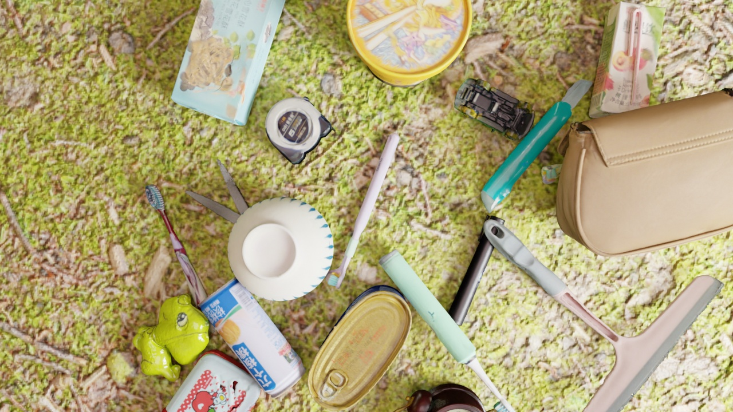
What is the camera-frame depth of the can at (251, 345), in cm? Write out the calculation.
Edge pixels: (217, 290), (293, 385)
Real span across the line of sight ~ 13.8 cm
Apparent span = sqrt((293 - 217)**2 + (385 - 290)**2) = 122 px
Focal length ~ 530 px
Distance = focal length * real span / apparent span = 530 * 13.8 / 122 = 60.0 cm
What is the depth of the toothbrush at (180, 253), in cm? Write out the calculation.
Edge pixels: (148, 185), (203, 302)
Real span across the line of sight ~ 14.9 cm
Apparent span = sqrt((203 - 148)**2 + (302 - 185)**2) = 129 px
Distance = focal length * real span / apparent span = 530 * 14.9 / 129 = 61.2 cm
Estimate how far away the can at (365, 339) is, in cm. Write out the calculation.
Edge pixels: (399, 292), (320, 405)
Real span across the line of sight ~ 15.5 cm
Apparent span = sqrt((399 - 320)**2 + (405 - 292)**2) = 138 px
Distance = focal length * real span / apparent span = 530 * 15.5 / 138 = 59.5 cm
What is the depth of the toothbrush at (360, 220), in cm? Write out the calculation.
Edge pixels: (397, 134), (332, 286)
Real span across the line of sight ~ 19.0 cm
Apparent span = sqrt((397 - 332)**2 + (286 - 134)**2) = 165 px
Distance = focal length * real span / apparent span = 530 * 19.0 / 165 = 61.0 cm
